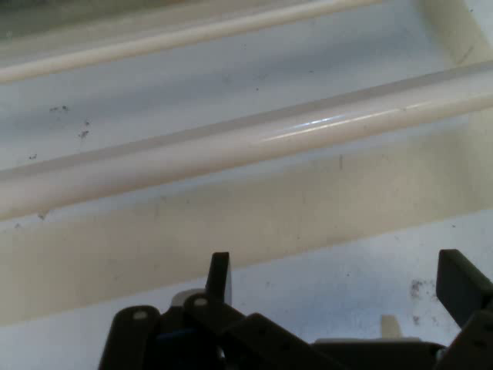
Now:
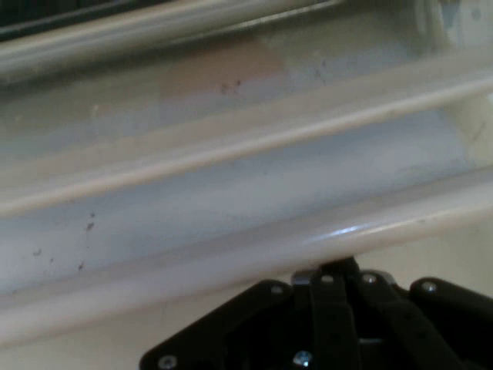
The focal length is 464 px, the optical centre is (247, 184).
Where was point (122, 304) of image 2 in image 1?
[123, 178]
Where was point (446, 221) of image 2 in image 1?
[427, 112]
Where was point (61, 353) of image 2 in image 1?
[58, 246]
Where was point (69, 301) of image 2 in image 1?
[72, 173]
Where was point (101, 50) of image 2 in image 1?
out of view
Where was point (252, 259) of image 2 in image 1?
[245, 141]
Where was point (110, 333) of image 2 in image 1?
[106, 230]
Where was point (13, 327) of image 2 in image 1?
[19, 195]
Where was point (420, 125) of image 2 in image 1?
[411, 47]
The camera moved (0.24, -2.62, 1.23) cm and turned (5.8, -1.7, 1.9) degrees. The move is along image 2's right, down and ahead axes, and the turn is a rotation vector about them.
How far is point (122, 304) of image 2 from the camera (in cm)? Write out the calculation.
Match in image 1: (123, 178)
Lens distortion: small
With the camera's turn undone = (123, 178) rotated by (-5.8, 1.7, -1.9) degrees = (138, 229)
Disparity in y = 229 - 304 = -75 px
Pixels from centre = 229 - 184 = 45 px
Depth = (focal length * move down - pixels from centre * move ahead) / disparity = (464 * (-2.62) - 45 * 1.23) / (-75) = (-1215.68 - 55.35) / (-75) = -1271.03 / (-75) = 16.9 cm
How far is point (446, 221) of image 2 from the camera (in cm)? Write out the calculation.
Match in image 1: (427, 112)
Lens distortion: small
With the camera's turn undone = (427, 112) rotated by (-5.8, 1.7, -1.9) degrees = (439, 153)
Disparity in y = 153 - 221 = -68 px
Pixels from centre = 153 - 184 = -31 px
Depth = (focal length * move down - pixels from centre * move ahead) / disparity = (464 * (-2.62) - (-31) * 1.23) / (-68) = (-1215.68 - (-38.13)) / (-68) = -1177.55 / (-68) = 17.3 cm
